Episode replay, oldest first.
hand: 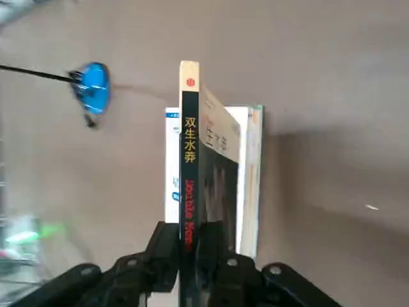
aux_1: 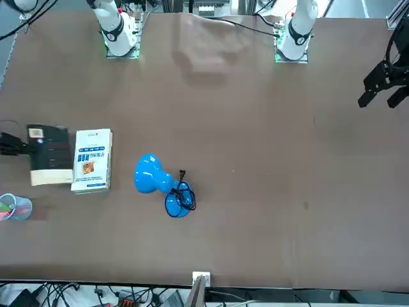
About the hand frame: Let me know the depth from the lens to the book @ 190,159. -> 12.6 cm
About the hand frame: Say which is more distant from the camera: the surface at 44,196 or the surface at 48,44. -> the surface at 44,196
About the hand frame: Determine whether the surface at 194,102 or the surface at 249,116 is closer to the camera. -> the surface at 194,102
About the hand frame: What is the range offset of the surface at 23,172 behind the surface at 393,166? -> 93.9 cm
